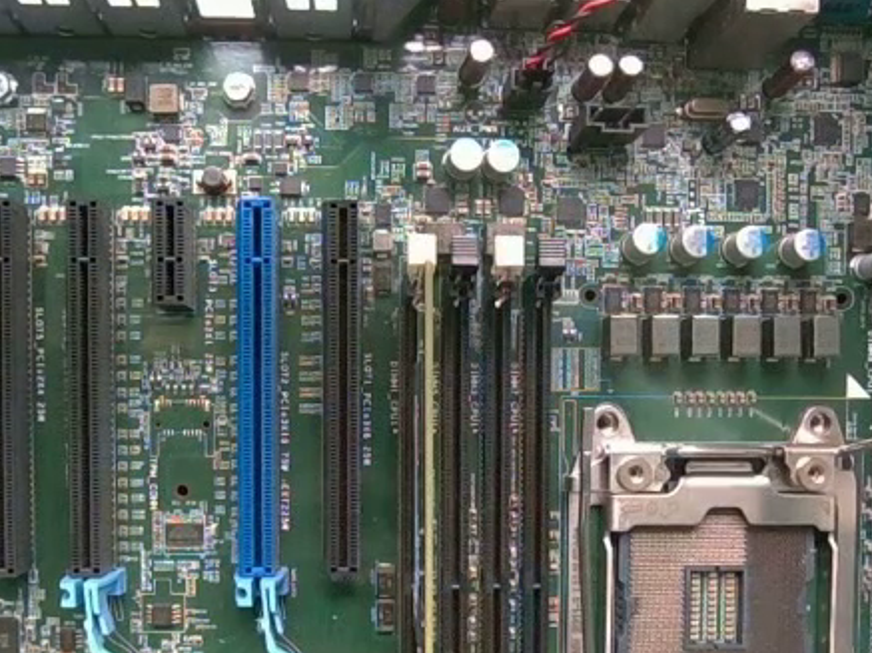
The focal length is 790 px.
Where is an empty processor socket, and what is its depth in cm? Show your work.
Pixel: (711, 596)
Opposite edges: (585, 602), (855, 602)
Span in the image = 855 − 585 = 270 px
Real span ≈ 7.2 cm
Distance from the camera = focal length × real span / span in the image = 790 × 7.2 / 270 = 21.1 cm
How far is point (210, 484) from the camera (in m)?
0.197
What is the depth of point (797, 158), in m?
0.201
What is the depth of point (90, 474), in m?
0.193
